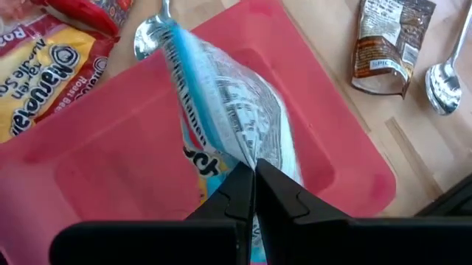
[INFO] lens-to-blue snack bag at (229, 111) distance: 10cm.
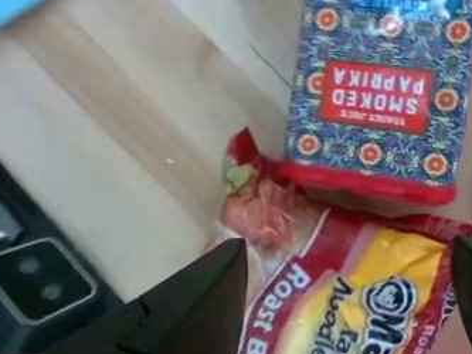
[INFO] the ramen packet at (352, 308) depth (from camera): 17cm.
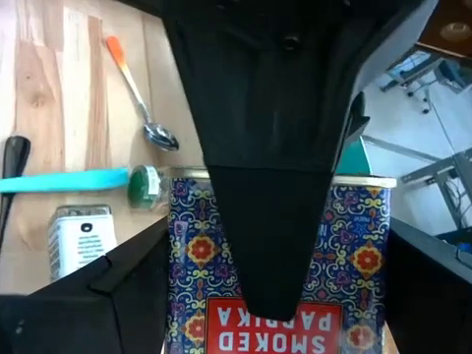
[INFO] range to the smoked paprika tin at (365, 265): 8cm.
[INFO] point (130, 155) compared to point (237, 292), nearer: Point (237, 292).
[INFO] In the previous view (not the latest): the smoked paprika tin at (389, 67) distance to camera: 15cm.
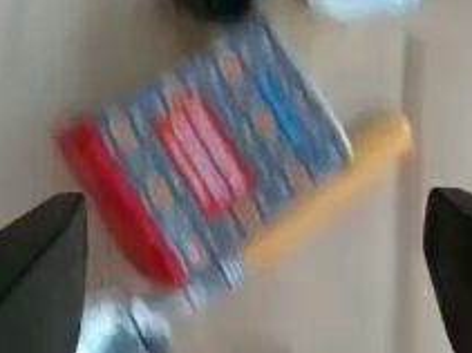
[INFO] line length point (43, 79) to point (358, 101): 13cm.
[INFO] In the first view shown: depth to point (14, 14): 20cm.
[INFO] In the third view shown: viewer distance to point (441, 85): 406cm.
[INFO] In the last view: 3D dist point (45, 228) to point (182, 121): 16cm.
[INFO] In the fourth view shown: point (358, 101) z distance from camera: 32cm.
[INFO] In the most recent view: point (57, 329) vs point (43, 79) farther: Point (43, 79).
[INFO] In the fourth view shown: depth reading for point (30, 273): 8cm.
